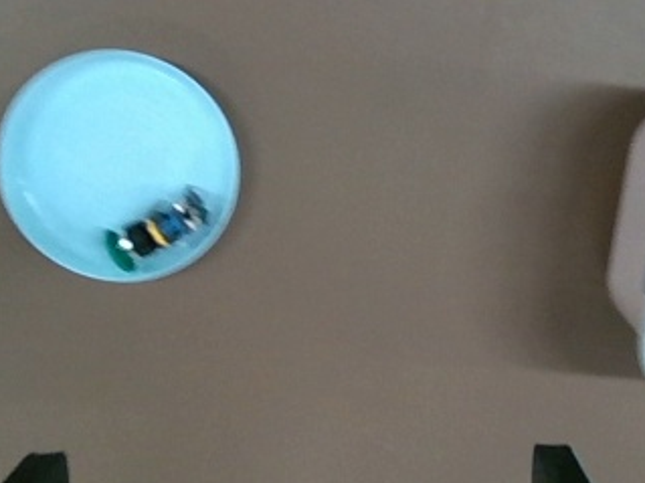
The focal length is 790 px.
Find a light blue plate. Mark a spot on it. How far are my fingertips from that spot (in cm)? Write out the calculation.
Where the fingertips would meet: pixel (306, 464), depth ≈ 16.4 cm
Light blue plate: pixel (110, 130), depth ≈ 62.3 cm
Ahead = object depth − fingertip depth = 62.3 − 16.4 = 45.9 cm
Right of the fingertips ≈ -18.5 cm
Down from the fingertips ≈ -9.3 cm
Straight-line distance = √(ahead² + right² + down²) = √(45.9² + (-18.5)² + (-9.3)²) = 50.4 cm
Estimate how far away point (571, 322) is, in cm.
68.5
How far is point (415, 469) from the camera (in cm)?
70.0
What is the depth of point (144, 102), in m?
0.621
